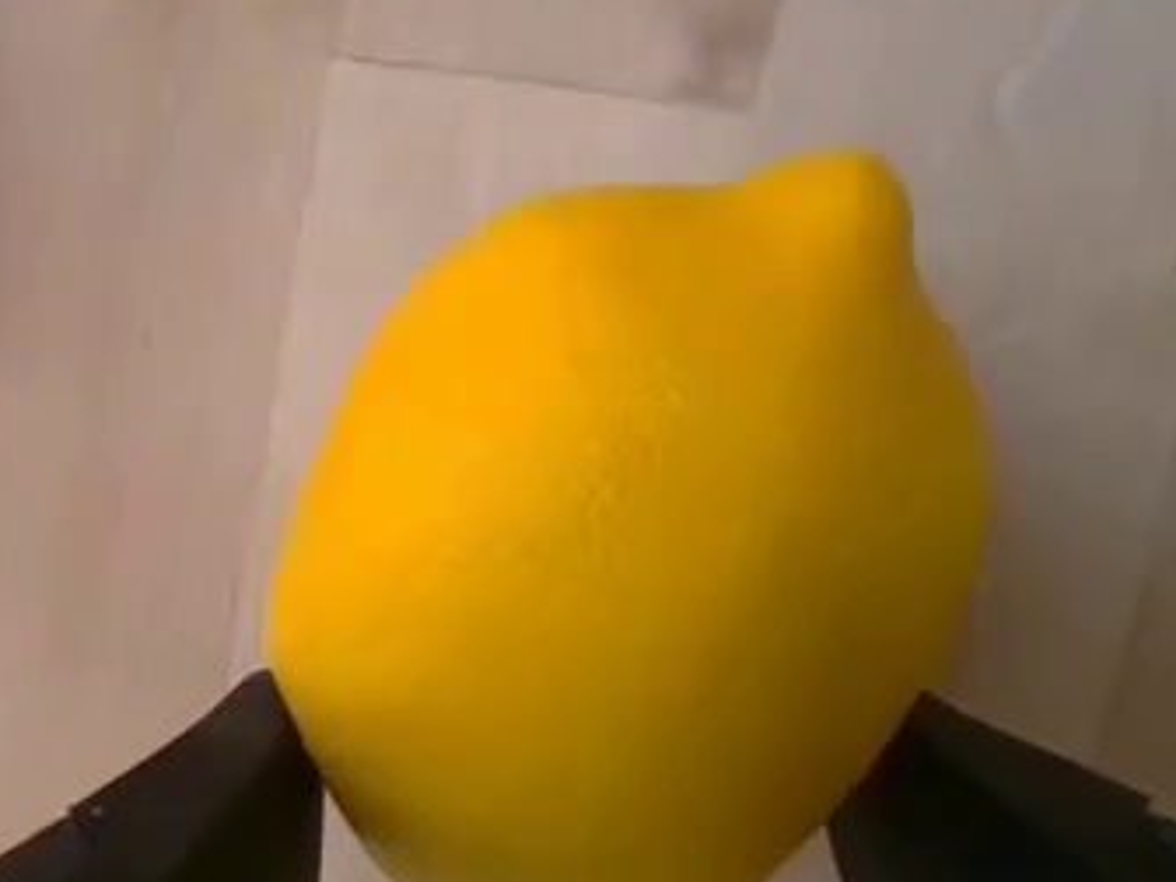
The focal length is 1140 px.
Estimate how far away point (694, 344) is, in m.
0.074
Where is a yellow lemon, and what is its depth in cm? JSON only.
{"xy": [642, 530], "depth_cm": 7.4}
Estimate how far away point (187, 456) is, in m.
0.133
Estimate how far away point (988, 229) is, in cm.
11.2
